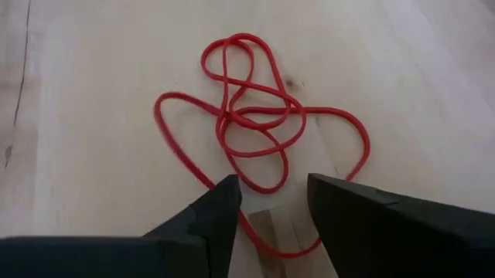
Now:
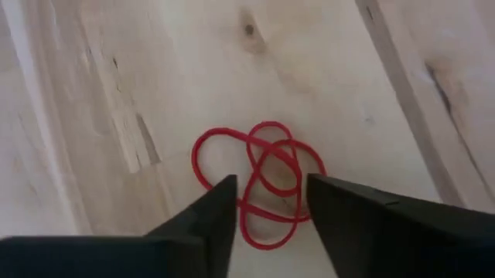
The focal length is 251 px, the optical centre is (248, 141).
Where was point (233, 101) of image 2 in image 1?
out of view
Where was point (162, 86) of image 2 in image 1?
out of view
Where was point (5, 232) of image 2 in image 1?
out of view
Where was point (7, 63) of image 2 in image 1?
out of view
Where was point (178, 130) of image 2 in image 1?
out of view
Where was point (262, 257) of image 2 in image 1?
out of view
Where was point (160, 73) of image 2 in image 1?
out of view
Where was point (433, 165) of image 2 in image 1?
out of view
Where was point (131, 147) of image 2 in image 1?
out of view
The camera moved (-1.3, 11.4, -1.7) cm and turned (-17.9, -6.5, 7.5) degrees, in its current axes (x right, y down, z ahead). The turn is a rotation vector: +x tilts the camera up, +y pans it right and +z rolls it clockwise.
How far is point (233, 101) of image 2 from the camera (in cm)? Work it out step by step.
Same point in image 1: out of view, so can't triangulate
Depth ≈ 12.3 cm
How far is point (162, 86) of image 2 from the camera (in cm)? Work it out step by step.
Same point in image 1: out of view, so can't triangulate
Depth ≈ 12.8 cm
